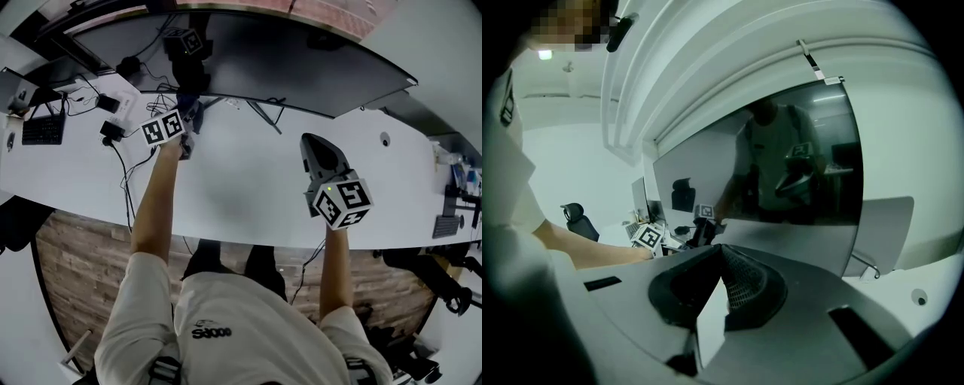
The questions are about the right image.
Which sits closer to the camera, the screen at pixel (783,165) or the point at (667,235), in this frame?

The screen at pixel (783,165) is closer.

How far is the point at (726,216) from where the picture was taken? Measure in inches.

It's roughly 9.9in from the lens.

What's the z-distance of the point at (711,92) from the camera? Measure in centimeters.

68.2cm, roughly.

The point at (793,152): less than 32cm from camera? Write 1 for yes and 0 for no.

1

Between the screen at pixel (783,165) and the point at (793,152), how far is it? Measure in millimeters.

About 23mm.

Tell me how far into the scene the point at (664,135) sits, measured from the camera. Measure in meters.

1.239m or so.

